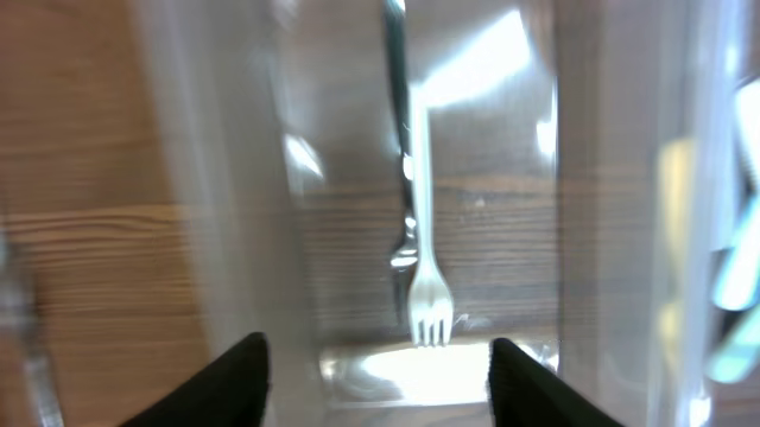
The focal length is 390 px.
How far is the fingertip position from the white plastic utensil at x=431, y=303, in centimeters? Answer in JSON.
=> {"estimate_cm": 16.4}
